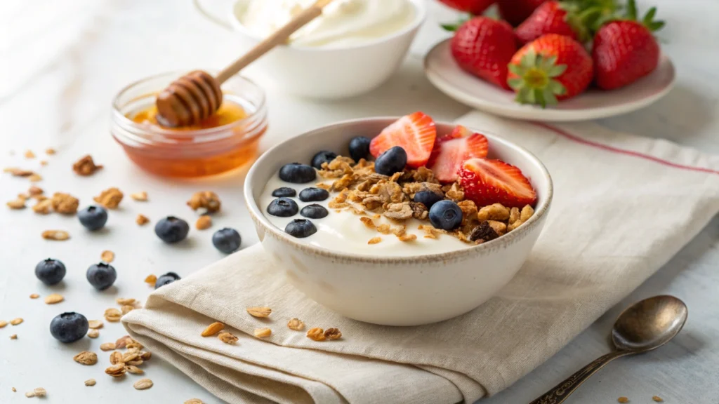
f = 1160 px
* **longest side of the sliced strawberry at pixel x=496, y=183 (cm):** 3.7
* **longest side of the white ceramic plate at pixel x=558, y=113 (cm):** 14.5
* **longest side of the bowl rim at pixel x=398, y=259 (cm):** 12.6
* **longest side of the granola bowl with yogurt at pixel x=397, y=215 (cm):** 13.0
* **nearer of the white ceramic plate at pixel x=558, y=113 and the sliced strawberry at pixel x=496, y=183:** sliced strawberry
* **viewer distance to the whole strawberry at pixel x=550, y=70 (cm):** 68.5
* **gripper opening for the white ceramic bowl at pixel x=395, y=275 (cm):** 11.5
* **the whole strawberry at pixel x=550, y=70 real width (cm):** 3.9
